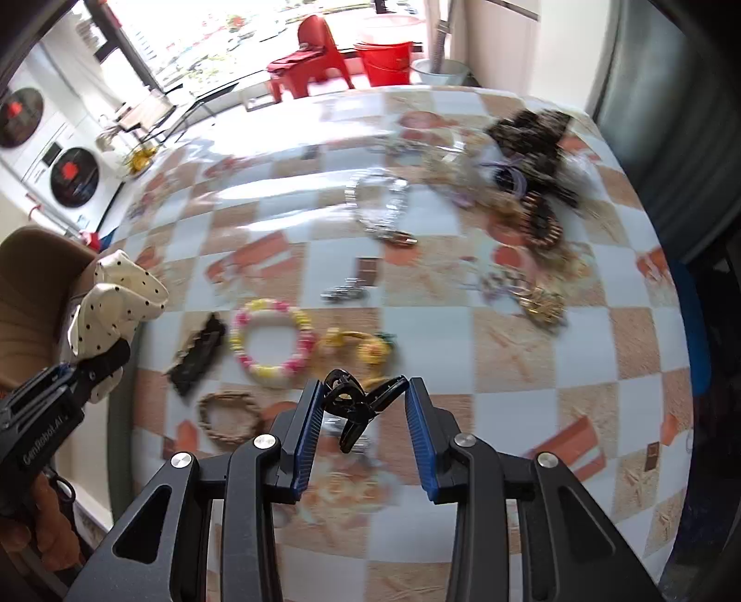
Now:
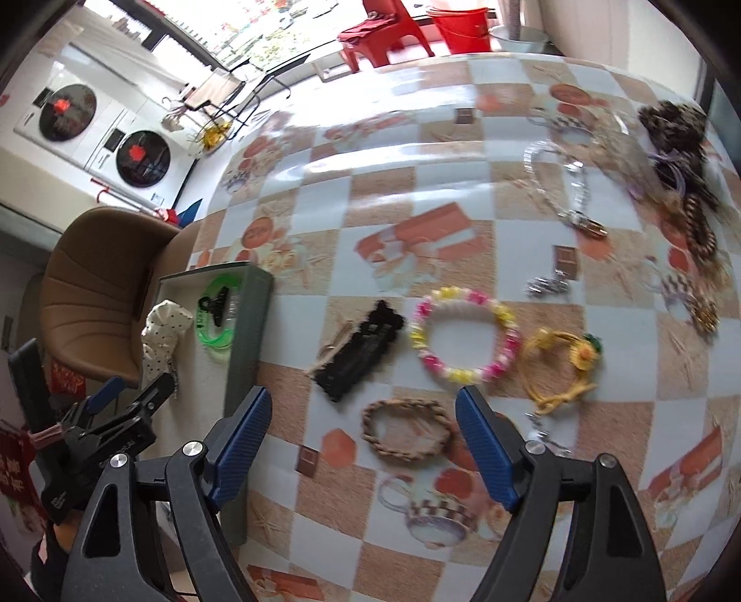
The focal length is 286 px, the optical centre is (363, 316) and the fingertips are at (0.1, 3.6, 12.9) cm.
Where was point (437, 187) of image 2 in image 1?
[272, 217]
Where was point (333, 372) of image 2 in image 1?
[180, 372]
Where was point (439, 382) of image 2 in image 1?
[252, 377]
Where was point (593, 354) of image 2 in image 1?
[383, 349]
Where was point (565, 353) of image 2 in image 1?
[356, 350]
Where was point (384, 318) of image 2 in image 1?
[214, 327]
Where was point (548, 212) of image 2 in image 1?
[358, 229]
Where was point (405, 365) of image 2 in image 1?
[229, 364]
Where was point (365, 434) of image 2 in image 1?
[200, 422]
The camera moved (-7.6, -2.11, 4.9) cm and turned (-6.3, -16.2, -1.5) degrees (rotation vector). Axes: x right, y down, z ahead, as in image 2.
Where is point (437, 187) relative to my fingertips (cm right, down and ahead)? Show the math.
In image 1: (272, 217)
Lens distortion: too large to triangulate
Depth ≈ 21.6 cm
Right of the camera ≈ 6.3 cm
Down from the camera ≈ -10.8 cm
Offset = (right, down, depth) - fingertips = (6.3, -10.8, 21.6) - (0.1, 3.6, 12.9) = (6.2, -14.4, 8.7) cm
Is that point where the fingertips would close? no
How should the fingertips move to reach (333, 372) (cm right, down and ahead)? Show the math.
In image 1: (180, 372)
Lens distortion: too large to triangulate
Depth ≈ 20.8 cm
Right of the camera = (x - centre x) * depth / focal length = (333 - 363) * 20.8 / 286 = -2.2 cm
Down from the camera = (y - centre y) * depth / focal length = (372 - 316) * 20.8 / 286 = 4.1 cm
Offset = (right, down, depth) - fingertips = (-2.2, 4.1, 20.8) - (0.1, 3.6, 12.9) = (-2.3, 0.5, 7.9) cm
Is that point where the fingertips would close? no
